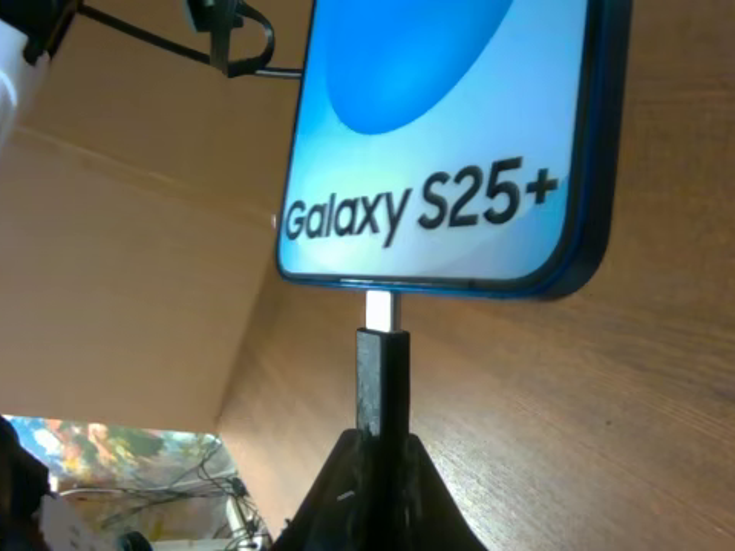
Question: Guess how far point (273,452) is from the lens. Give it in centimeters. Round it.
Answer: 69 cm.

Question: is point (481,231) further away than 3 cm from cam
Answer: Yes

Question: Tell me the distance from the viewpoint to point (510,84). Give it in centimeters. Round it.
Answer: 7 cm or so.

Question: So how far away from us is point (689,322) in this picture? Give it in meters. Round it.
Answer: The camera is 0.30 m from point (689,322).

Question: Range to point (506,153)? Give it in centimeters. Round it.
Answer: About 7 cm.

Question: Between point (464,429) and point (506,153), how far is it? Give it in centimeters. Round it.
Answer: My estimate is 39 cm.

